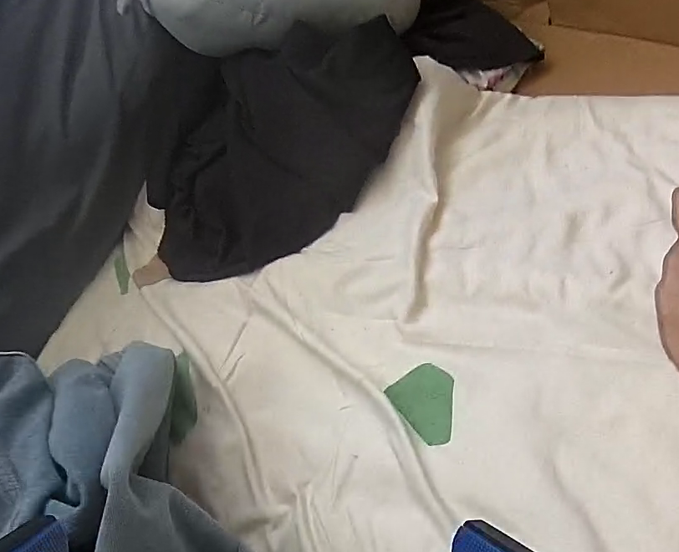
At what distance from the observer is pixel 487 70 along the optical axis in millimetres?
552

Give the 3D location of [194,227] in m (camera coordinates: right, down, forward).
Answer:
(-0.127, -0.044, 0.542)

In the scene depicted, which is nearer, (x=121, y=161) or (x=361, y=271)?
(x=361, y=271)

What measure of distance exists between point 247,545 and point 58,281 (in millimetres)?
390

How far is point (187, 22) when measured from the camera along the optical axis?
538 mm

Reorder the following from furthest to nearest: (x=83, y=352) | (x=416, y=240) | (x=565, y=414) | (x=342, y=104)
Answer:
(x=83, y=352)
(x=342, y=104)
(x=416, y=240)
(x=565, y=414)

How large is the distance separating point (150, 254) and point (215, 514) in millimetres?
308

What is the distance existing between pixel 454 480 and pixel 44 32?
1.814ft

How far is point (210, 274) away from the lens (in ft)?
1.671

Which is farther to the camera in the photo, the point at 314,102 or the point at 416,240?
the point at 314,102

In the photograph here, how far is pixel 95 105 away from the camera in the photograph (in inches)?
22.44

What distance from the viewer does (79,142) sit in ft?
1.876

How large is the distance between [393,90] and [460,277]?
176mm

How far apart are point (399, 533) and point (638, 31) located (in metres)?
0.521

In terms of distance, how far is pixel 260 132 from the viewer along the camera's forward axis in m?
0.512

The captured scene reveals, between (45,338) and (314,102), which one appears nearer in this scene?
(314,102)

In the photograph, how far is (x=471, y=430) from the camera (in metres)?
0.327

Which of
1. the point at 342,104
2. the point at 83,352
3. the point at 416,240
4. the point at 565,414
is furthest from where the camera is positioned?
the point at 83,352

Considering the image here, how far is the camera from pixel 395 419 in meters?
0.346

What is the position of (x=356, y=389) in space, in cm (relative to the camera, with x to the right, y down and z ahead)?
(1.1, 6.9, 37.7)

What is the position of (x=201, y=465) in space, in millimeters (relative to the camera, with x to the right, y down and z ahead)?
(-89, 123, 388)

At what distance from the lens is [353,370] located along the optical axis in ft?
1.250

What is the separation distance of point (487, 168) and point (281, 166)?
16.3 centimetres
